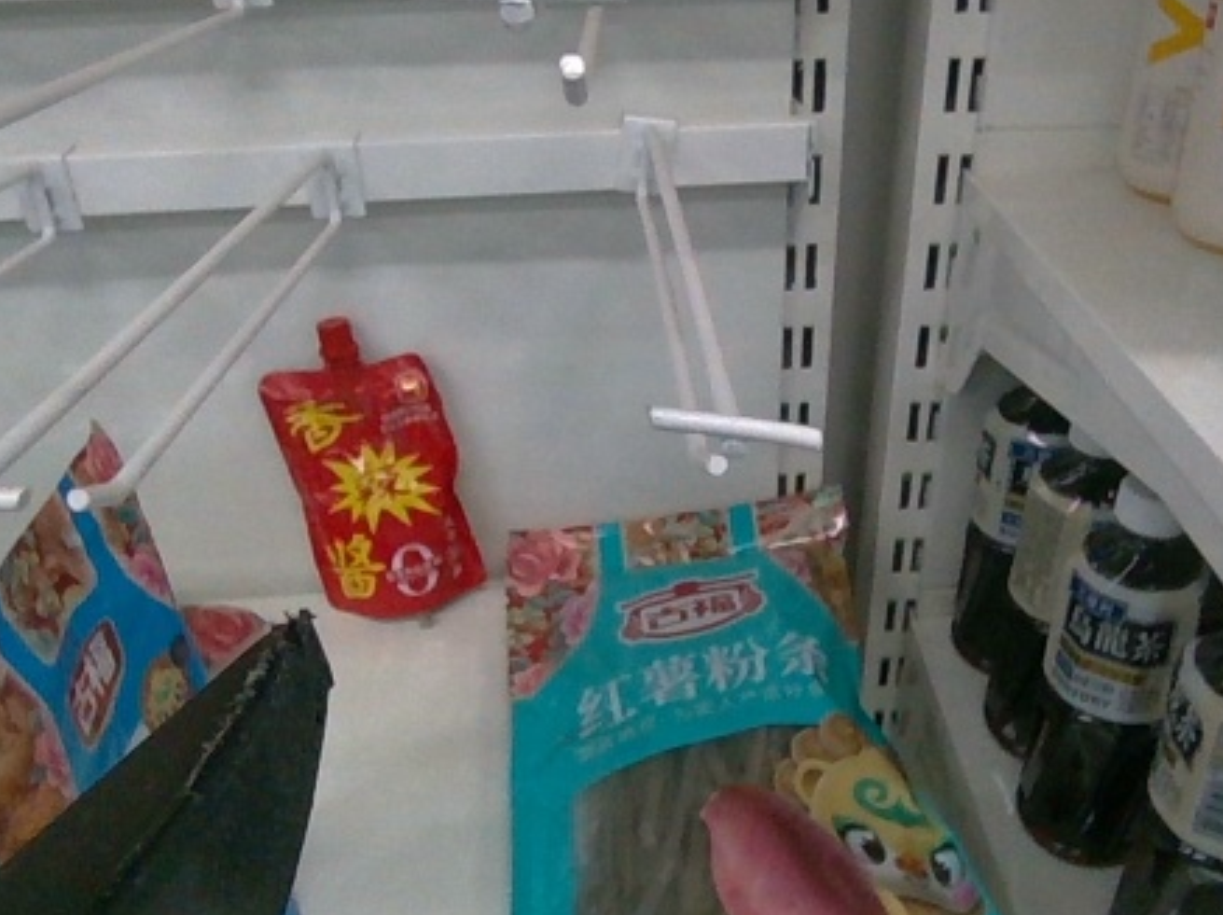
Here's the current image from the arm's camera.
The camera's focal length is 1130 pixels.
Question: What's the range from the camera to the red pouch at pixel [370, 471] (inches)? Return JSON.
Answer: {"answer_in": 24.3}

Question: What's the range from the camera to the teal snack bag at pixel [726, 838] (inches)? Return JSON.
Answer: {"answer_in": 18.0}

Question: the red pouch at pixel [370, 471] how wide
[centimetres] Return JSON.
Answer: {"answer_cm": 9.1}

